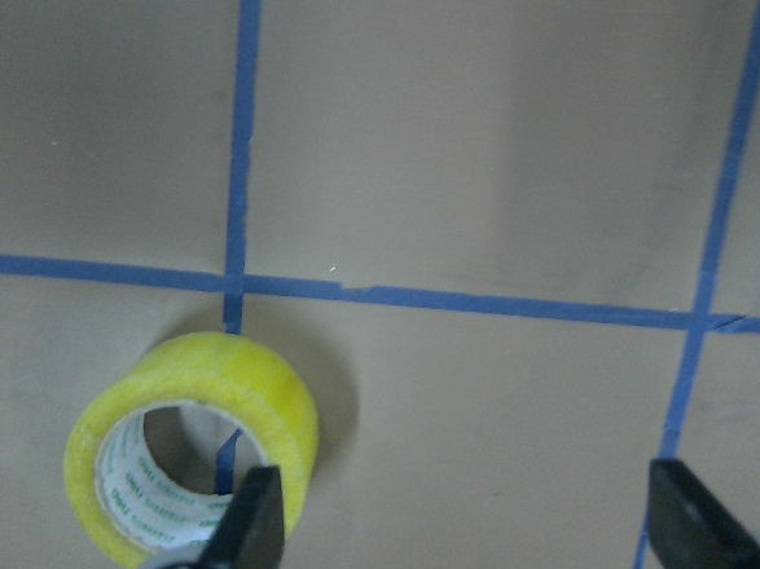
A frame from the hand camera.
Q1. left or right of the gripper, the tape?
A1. Left, judging by the image.

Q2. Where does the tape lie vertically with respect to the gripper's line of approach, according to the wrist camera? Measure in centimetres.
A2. Go 8.0 centimeters down.

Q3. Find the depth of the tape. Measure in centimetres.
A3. Around 29.4 centimeters.

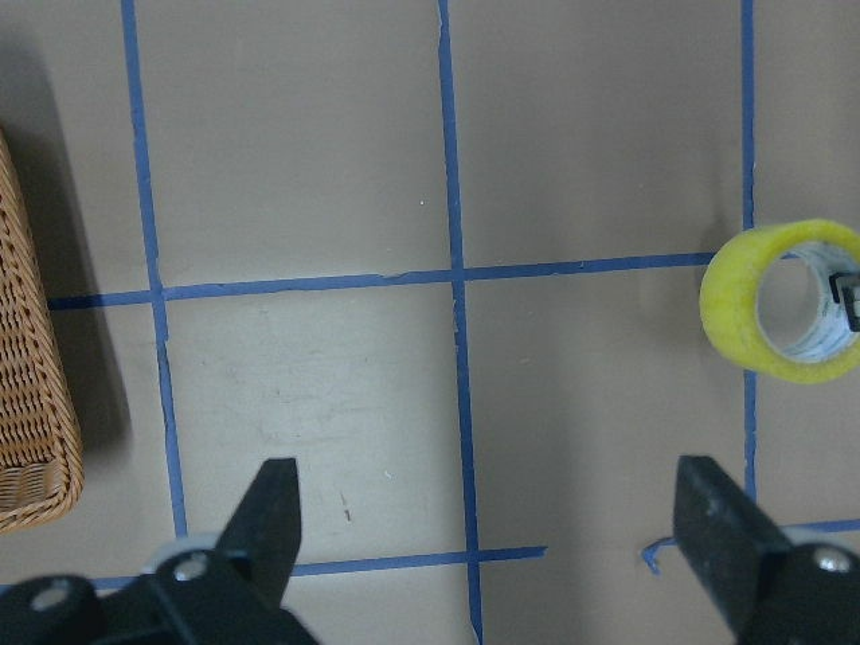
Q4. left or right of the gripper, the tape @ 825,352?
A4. Right, judging by the image.

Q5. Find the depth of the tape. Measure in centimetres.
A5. Around 45.8 centimeters.

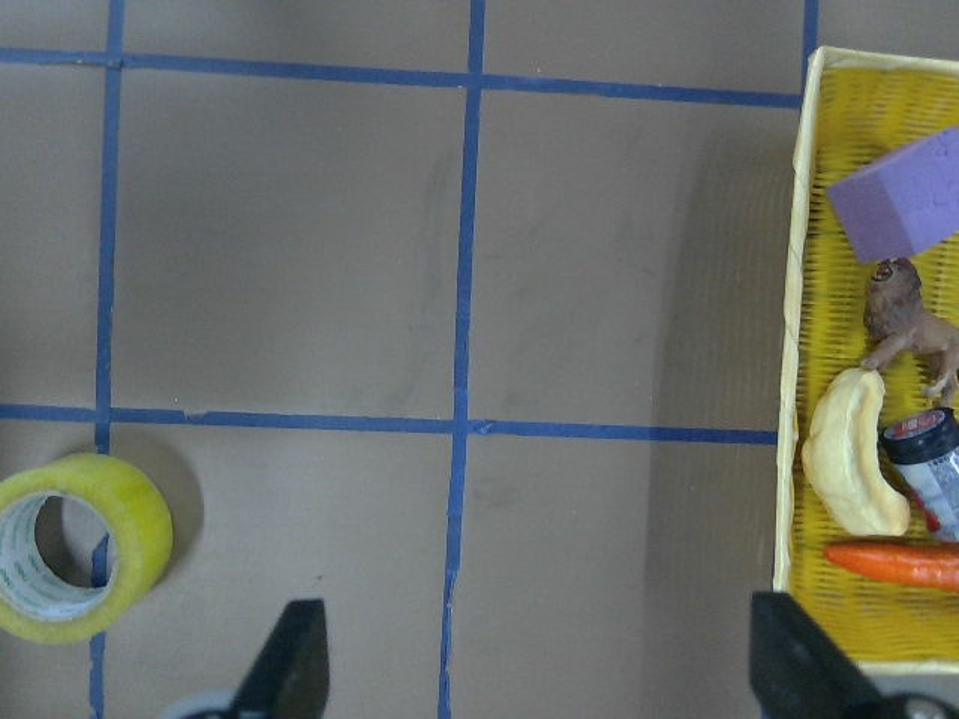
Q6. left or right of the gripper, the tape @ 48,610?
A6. Left, judging by the image.

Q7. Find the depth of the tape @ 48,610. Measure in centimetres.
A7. Around 44.3 centimeters.

